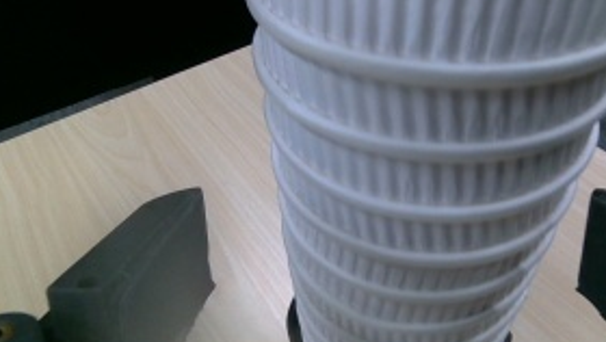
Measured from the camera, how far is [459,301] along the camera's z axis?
109 millimetres

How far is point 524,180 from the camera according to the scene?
0.272ft

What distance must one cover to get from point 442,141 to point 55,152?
1.597ft

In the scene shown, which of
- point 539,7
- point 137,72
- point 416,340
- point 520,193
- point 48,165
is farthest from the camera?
point 137,72

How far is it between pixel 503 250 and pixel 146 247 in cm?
6.9

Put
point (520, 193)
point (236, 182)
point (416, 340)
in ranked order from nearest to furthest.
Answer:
point (520, 193) < point (416, 340) < point (236, 182)

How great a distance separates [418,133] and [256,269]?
30.5cm

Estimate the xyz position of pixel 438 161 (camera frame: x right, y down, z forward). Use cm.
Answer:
(2.3, -0.2, 7.8)

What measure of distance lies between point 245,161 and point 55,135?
206mm

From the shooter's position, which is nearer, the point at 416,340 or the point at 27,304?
the point at 416,340

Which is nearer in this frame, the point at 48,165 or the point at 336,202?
the point at 336,202

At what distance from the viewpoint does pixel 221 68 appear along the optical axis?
1.859 feet

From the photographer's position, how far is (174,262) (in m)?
0.080

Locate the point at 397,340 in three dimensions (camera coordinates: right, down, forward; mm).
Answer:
(26, 46, 124)

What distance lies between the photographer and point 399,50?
0.068m

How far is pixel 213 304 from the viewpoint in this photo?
1.139 ft

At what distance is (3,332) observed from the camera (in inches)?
2.53

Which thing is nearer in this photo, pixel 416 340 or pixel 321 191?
pixel 321 191

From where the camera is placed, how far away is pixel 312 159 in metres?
0.092

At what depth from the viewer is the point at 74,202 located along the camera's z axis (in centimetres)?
43.5

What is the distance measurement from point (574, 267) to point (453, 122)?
329 millimetres

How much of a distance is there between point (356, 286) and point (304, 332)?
66 millimetres

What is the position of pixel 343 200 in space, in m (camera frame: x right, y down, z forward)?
(0.008, 0.006, 0.093)
